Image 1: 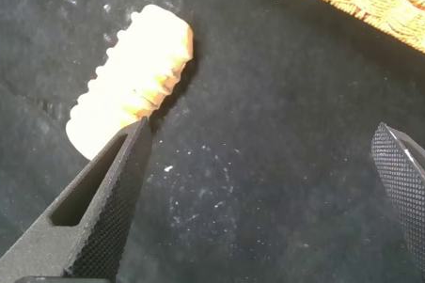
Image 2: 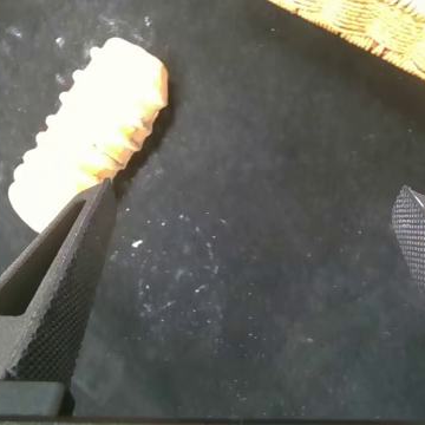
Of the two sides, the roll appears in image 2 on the left.
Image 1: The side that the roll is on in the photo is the left.
